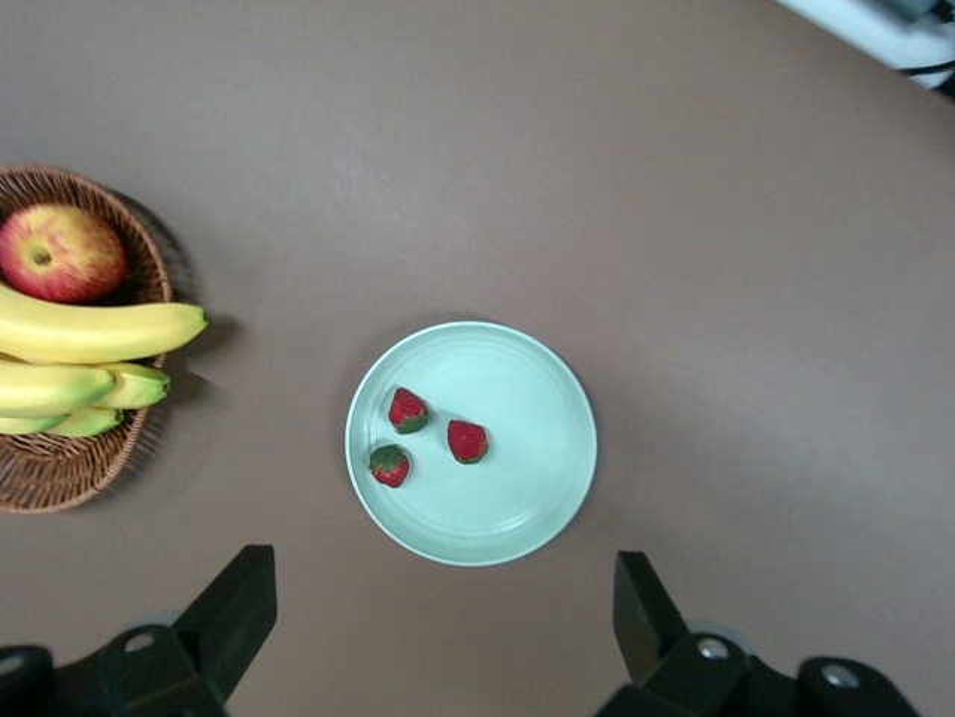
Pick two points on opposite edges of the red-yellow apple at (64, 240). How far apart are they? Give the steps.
True size ~ 6.9 cm
Opposite edges: (64, 205), (64, 302)
Apparent size = 302 - 205 = 97 px
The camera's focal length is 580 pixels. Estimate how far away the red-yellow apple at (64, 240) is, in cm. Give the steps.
Depth = focal length * true size / apparent size = 580 * 6.9 / 97 = 41.3 cm
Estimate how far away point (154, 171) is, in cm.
46.1
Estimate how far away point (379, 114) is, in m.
0.450
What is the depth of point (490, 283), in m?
0.465
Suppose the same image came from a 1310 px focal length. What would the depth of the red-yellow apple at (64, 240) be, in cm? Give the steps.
Depth = focal length * true size / apparent size = 1310 * 6.9 / 97 = 93.2 cm
